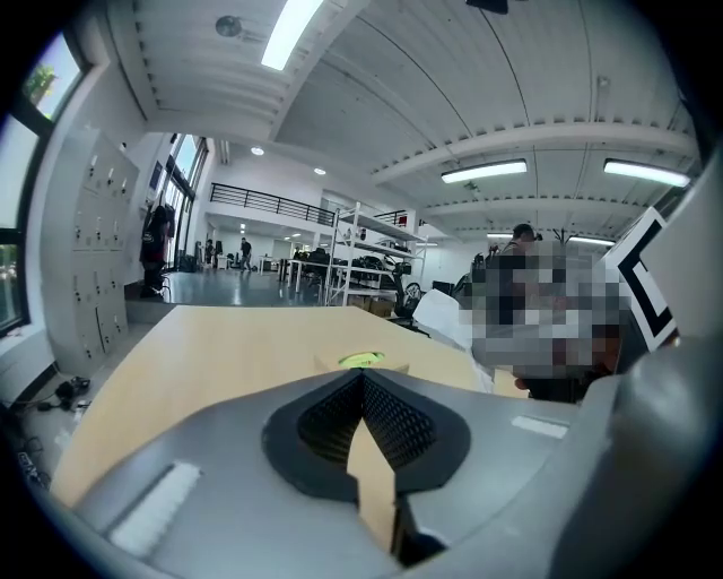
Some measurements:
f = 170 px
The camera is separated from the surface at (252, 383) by 0.28 metres.
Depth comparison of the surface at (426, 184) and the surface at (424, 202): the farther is the surface at (424, 202).
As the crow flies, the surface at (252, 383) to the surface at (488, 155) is 3.16 metres.
